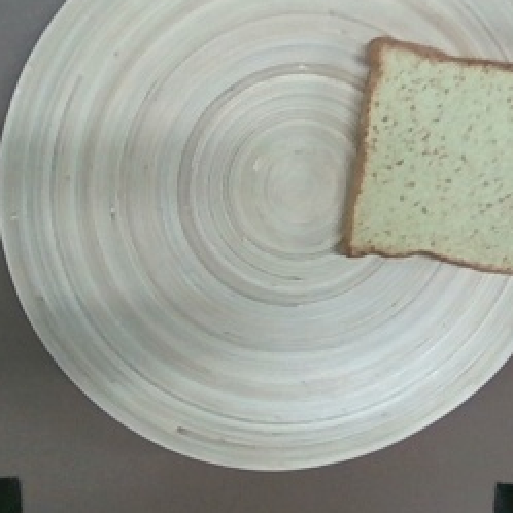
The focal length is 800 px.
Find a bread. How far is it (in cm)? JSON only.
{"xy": [495, 167], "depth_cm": 41.3}
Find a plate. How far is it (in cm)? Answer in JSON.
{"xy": [178, 147], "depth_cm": 40.5}
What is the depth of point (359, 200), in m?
0.420
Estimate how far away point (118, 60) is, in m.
0.377
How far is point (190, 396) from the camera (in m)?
0.424
